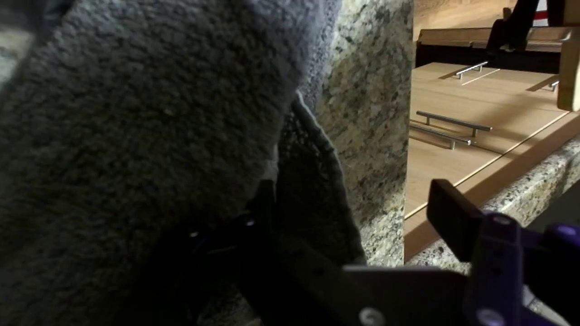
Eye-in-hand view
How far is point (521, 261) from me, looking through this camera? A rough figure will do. about 4 in
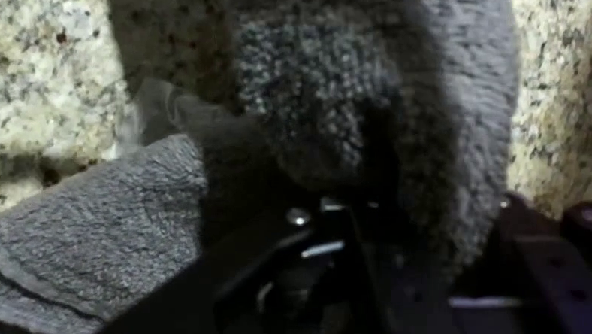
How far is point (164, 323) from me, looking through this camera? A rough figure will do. about 4 in
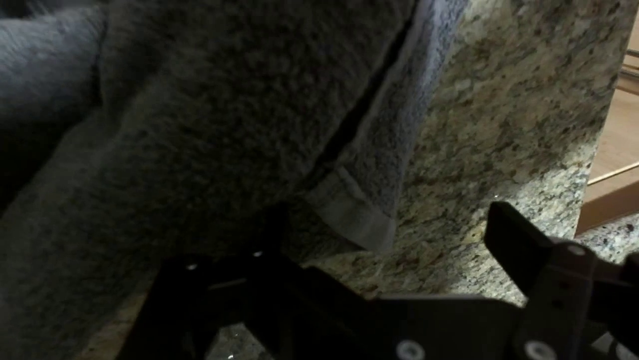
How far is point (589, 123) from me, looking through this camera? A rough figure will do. about 11 in
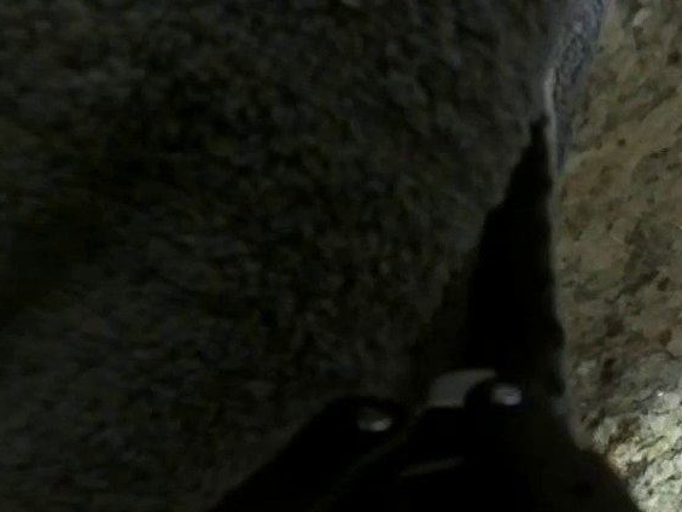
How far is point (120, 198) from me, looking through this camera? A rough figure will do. about 6 in
